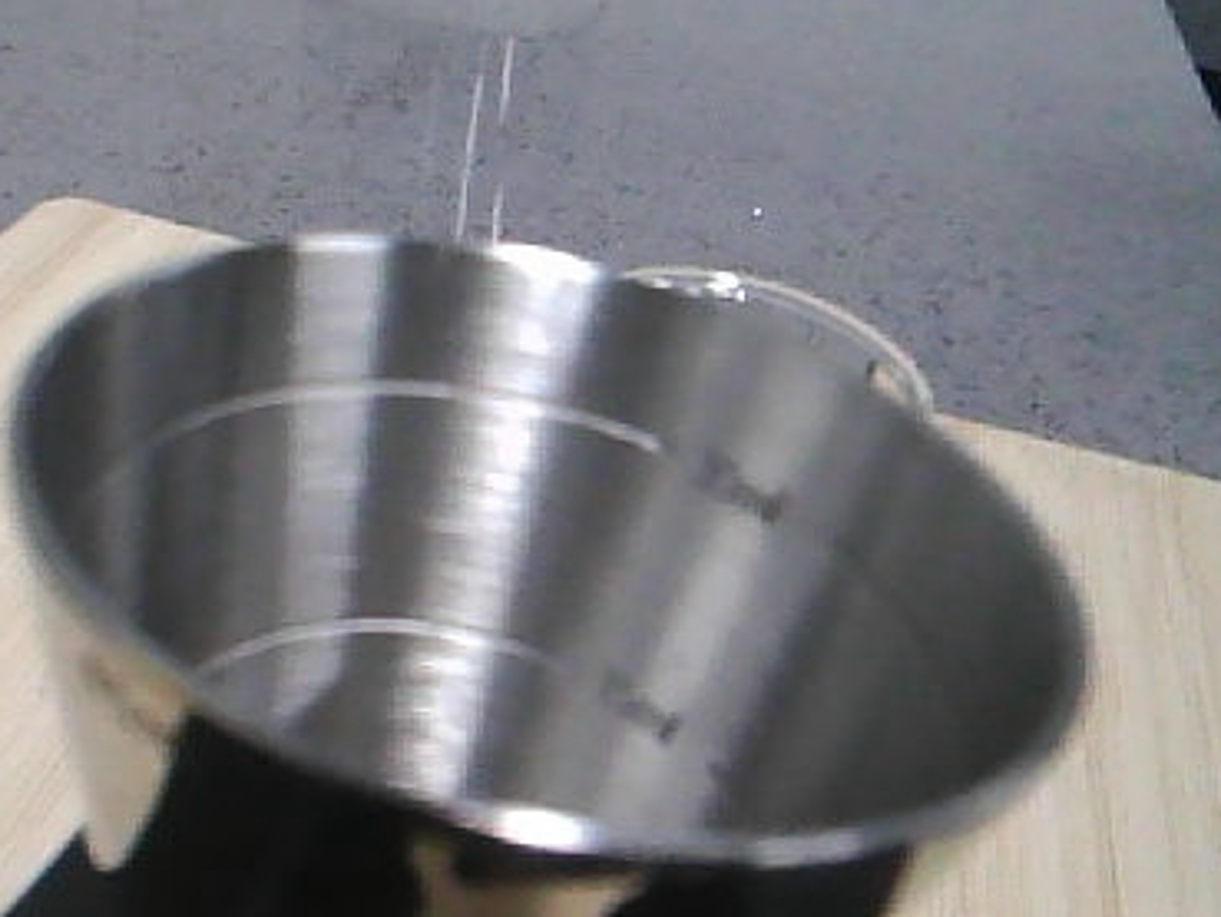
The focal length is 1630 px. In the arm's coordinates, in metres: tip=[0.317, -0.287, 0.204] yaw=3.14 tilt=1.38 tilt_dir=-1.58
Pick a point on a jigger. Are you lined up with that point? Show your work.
Jigger: pixel (547, 551)
Going straight down, the gripper lands at: (409, 844)
Gap right in the image ≈ 0.006 m
Gap up in the image ≈ -0.002 m
Image right, in the arm's axes = (cos(yaw), sin(yaw)) = (cos(3.14), sin(3.14)) = (-1.000, 0.002)
Image up, in the arm's axes = (-sin(yaw), cos(yaw)) = (-0.002, -1.000)
Move = gap right * image right + gap up * image up = 0.006 * (-1.000, 0.002) + (-0.002) * (-0.002, -1.000) = (-0.006, 0.002) m
Goal = tip + move = (0.317, -0.287) + (-0.006, 0.002) = (0.311, -0.285) m
Length of the move = sqrt((-0.006)^2 + 0.002^2) = 0.006 m
Lined up (within 0.02 m)? 0.006 < 0.02, so yes
